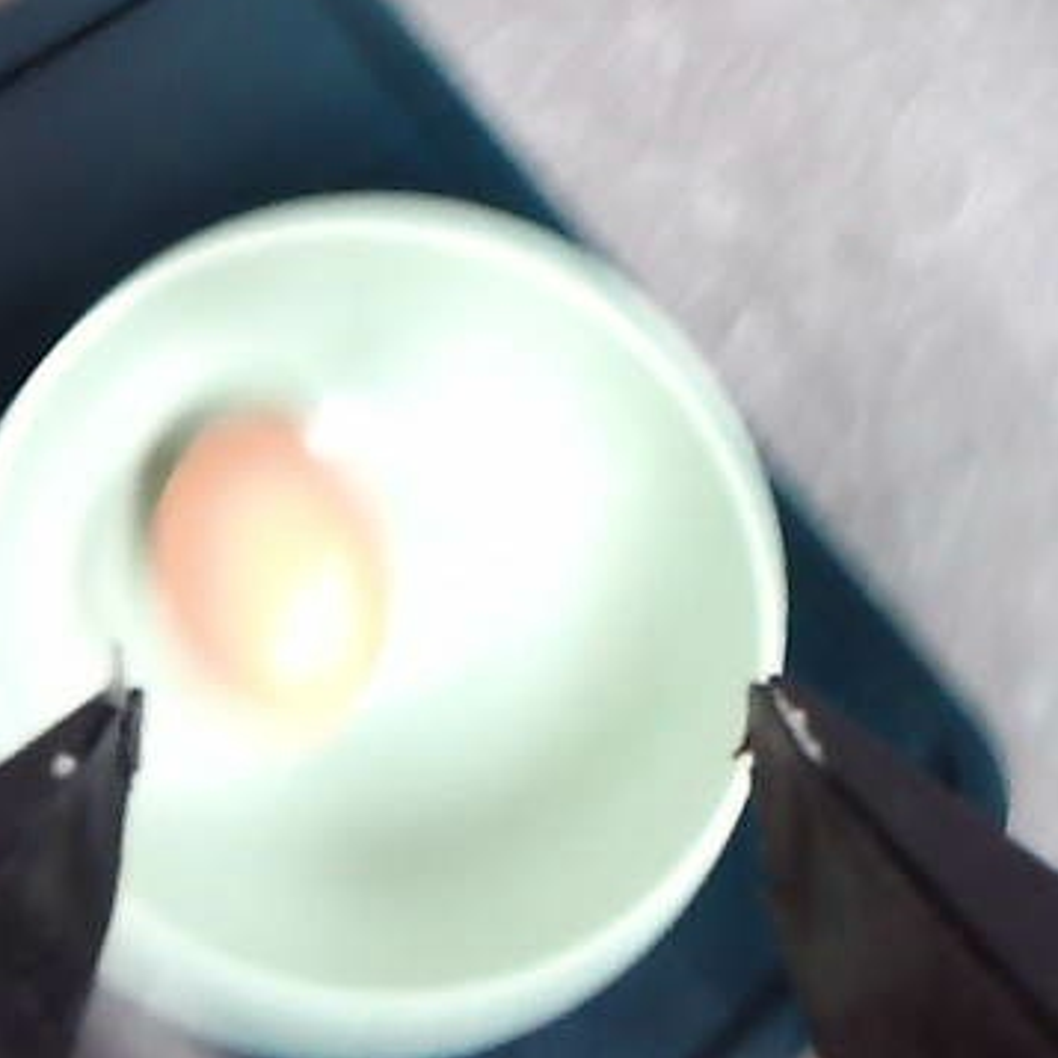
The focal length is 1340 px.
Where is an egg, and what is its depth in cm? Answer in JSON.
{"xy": [262, 534], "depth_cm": 26.7}
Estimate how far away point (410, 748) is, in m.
0.268
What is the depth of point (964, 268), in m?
0.324
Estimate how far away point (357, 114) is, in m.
0.295
